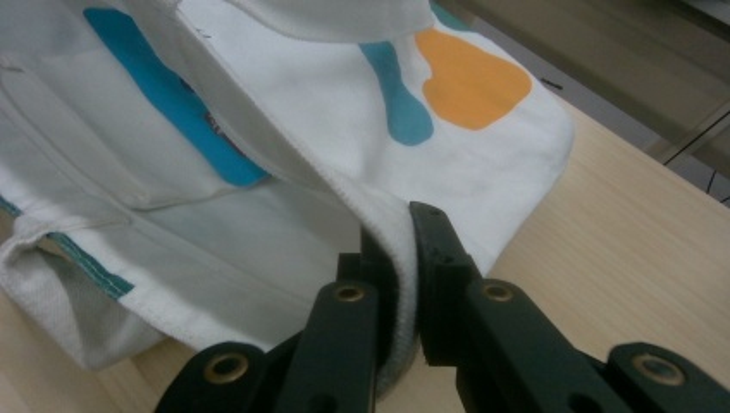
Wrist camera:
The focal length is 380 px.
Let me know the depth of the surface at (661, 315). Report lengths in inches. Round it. Roughly 11 inches
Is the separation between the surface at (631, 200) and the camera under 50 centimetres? Yes
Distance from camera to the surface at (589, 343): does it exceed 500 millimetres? No
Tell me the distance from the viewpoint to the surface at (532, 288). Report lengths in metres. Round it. Roughly 0.26 metres
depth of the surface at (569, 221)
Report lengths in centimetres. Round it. Roughly 31 centimetres
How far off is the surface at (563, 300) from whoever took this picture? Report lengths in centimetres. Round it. Roughly 26 centimetres
